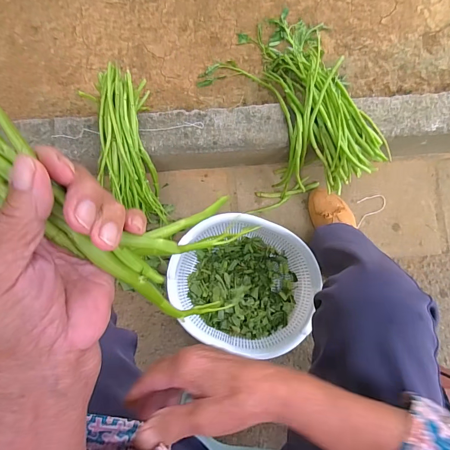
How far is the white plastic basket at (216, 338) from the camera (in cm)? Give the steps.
Edges: (166, 285), (322, 285)
Real size ≈ 35.0 cm
Size in pixels = 322 - 166 = 156 px
Focal length ≈ 330 px
Distance from the camera = focal length · real size / size in pixels = 330 · 35.0 / 156 = 74.0 cm
